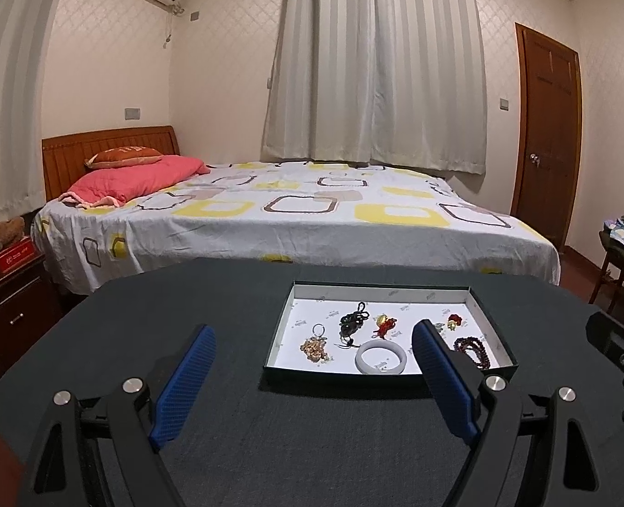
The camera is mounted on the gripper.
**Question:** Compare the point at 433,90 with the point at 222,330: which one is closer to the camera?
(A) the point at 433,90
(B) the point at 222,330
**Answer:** (B) the point at 222,330

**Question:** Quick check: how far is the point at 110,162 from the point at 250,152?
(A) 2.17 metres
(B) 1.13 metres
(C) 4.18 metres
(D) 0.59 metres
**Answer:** (B) 1.13 metres

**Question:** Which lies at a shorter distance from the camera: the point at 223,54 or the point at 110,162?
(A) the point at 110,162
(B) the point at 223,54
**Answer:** (A) the point at 110,162

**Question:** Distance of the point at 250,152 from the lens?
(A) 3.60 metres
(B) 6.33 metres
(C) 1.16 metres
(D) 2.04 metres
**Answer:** (D) 2.04 metres

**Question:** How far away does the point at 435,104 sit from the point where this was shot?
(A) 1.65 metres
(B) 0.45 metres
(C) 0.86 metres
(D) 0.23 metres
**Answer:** (A) 1.65 metres

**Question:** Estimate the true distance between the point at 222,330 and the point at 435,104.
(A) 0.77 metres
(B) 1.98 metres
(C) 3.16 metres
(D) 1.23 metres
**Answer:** (B) 1.98 metres

